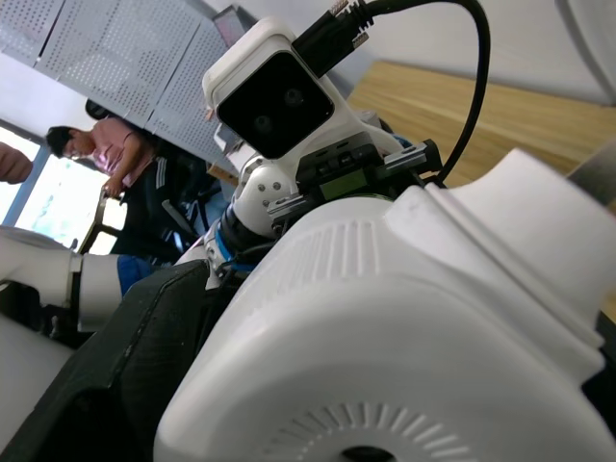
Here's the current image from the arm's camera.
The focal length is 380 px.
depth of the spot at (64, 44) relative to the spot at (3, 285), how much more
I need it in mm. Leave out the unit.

912

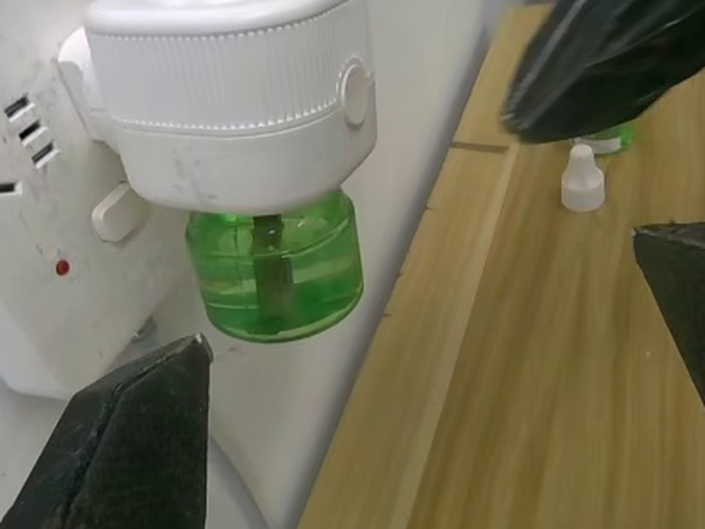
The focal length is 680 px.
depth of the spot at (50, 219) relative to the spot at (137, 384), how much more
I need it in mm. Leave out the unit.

60

